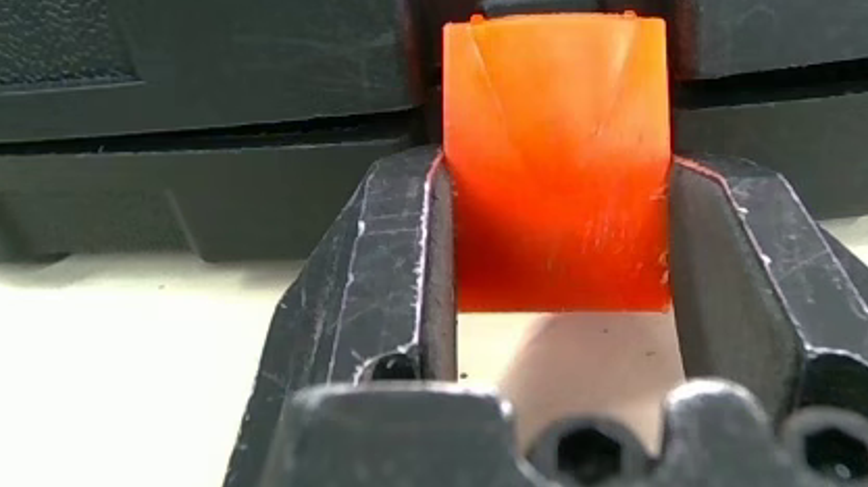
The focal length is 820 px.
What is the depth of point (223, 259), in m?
0.133
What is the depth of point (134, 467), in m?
0.109
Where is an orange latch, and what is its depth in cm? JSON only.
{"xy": [556, 100], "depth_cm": 9.9}
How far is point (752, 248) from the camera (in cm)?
7.2
